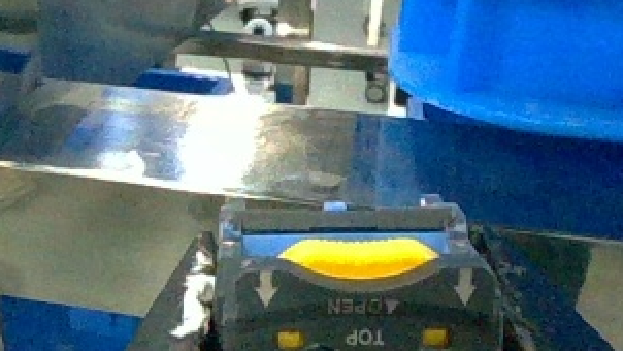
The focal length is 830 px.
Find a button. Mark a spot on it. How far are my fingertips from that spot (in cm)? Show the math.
Where the fingertips would meet: pixel (344, 255), depth ≈ 10.0 cm
Button: pixel (368, 259), depth ≈ 8.5 cm
Forward = object depth − fingertip depth = 8.5 − 10.0 = -1.5 cm
Right of the fingertips ≈ 0.1 cm
Down from the fingertips ≈ -0.3 cm
Distance = √(forward² + right² + down²) = √((-1.5)² + 0.1² + (-0.3)²) = 1.5 cm
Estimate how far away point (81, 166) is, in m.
0.169
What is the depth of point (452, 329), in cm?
8.2
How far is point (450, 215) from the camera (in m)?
0.096
